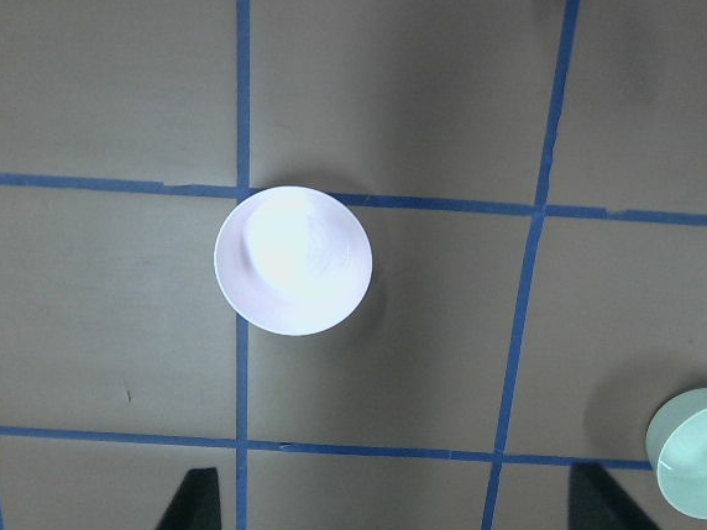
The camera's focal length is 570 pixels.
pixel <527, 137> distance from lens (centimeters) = 45.5
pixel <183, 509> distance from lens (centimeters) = 12.1
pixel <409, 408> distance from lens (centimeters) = 52.6
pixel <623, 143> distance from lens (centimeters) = 45.7
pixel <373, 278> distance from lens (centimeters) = 48.9
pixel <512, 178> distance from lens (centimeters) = 46.5
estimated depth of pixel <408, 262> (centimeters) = 48.5
